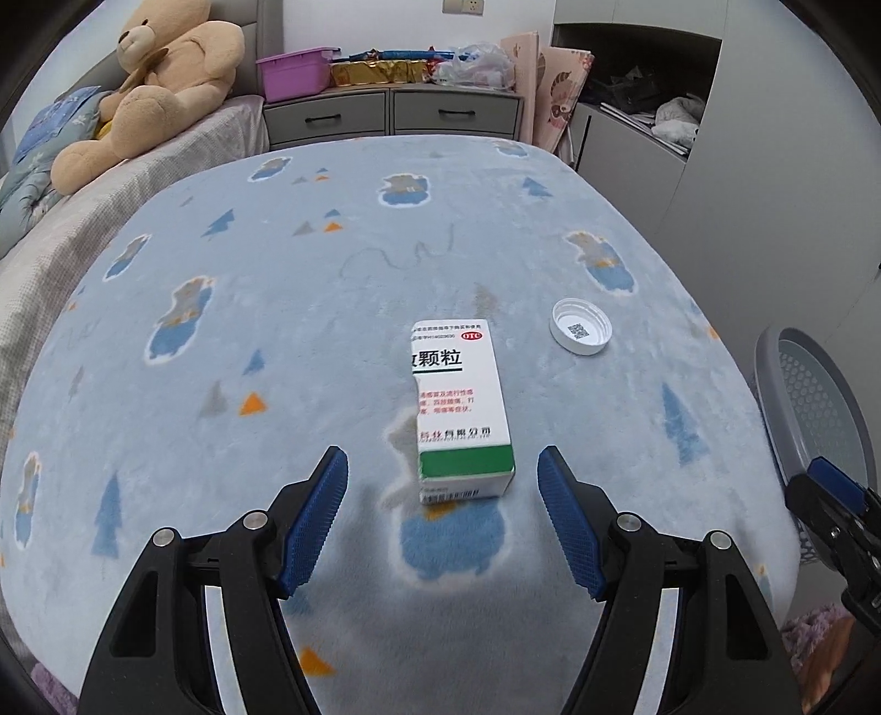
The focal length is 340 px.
**Question:** Want the white bottle cap at (581, 333) farther from the image centre? Push it from which side, left or right?
**Answer:** left

**Question:** If the white bottle cap at (581, 333) is the target, which direction of camera turn would worsen the aim, right or left?
**Answer:** left

